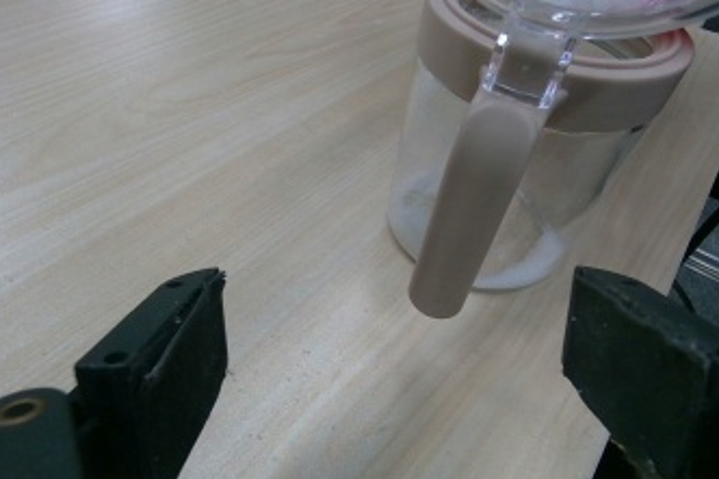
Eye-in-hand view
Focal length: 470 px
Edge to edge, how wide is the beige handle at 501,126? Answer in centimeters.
About 1.7 cm.
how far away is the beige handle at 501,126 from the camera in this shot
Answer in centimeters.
About 10.8 cm.
